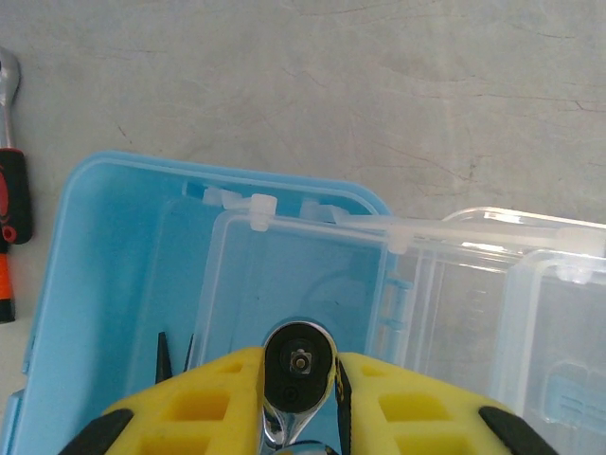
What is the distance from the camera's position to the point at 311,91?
0.226 m

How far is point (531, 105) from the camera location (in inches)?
7.80

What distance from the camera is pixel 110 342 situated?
0.215 meters

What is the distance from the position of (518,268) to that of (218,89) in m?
0.206

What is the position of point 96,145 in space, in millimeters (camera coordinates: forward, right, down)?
(258, -142, -58)

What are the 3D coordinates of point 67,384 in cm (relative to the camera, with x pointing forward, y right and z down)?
(18.9, -11.8, 8.0)

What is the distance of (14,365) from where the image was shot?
0.845ft

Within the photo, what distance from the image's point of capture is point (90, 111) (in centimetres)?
26.2

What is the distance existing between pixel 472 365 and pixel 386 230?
0.389 ft

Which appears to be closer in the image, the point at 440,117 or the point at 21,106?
the point at 440,117

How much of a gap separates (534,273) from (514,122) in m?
0.081

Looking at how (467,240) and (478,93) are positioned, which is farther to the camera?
(478,93)

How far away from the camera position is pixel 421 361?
0.651 ft

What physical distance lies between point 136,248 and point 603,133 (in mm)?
265

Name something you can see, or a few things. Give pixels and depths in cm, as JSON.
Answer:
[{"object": "steel ratchet", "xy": [301, 355], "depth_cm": 10.0}, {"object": "open light-blue case", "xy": [114, 256], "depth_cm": 20.7}]

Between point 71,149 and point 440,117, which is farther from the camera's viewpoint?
point 71,149

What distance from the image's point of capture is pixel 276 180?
15.0cm

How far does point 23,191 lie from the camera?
10.10 inches
